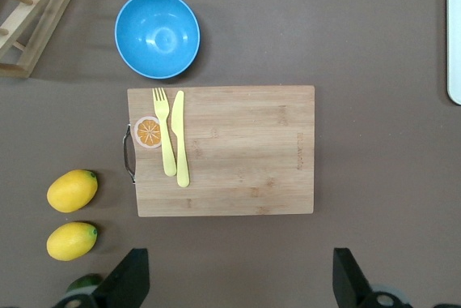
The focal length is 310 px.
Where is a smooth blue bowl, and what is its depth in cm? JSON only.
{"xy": [157, 29], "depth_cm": 52.7}
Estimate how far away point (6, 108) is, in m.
0.559
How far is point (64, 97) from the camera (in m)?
0.557
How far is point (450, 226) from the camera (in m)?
0.610
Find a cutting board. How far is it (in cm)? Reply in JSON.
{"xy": [251, 133], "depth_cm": 56.0}
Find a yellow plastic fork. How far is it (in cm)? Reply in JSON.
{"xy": [160, 102], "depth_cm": 54.3}
